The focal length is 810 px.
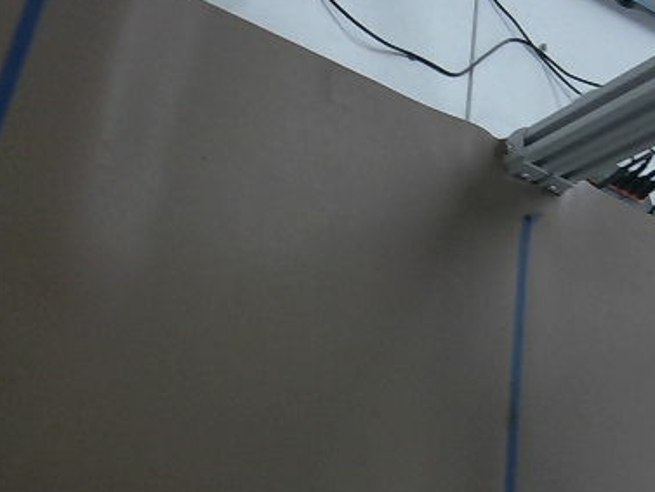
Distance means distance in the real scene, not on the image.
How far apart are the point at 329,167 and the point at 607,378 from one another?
11.84 inches

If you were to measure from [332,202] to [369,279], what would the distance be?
0.194 ft

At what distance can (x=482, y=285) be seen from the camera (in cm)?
61.8

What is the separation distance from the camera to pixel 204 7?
55.8 cm

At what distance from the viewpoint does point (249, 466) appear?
0.48 m

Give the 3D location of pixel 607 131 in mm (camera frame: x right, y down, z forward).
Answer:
(208, -86, 591)

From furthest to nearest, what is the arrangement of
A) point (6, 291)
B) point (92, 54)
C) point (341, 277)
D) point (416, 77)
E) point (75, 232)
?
point (416, 77) → point (341, 277) → point (92, 54) → point (75, 232) → point (6, 291)

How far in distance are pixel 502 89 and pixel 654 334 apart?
12.12 inches

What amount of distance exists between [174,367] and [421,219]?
0.22 meters

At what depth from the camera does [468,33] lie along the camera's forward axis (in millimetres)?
853

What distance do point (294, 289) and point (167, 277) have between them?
85 millimetres

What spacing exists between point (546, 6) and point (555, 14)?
0.052 ft

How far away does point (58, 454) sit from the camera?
1.409 ft

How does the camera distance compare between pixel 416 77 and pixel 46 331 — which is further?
pixel 416 77

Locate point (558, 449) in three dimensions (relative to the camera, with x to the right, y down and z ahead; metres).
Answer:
(0.179, 0.158, 0.610)

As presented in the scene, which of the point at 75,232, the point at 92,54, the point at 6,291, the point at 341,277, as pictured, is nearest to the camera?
the point at 6,291

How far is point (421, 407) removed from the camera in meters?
0.56

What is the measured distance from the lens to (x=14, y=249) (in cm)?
45.0

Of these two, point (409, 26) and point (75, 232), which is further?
point (409, 26)

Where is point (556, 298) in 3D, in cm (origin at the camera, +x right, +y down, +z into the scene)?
(19.0, 4.3, 65.8)

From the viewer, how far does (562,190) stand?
2.225ft

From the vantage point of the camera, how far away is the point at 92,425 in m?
0.44

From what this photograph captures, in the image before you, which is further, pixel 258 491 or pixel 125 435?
pixel 258 491
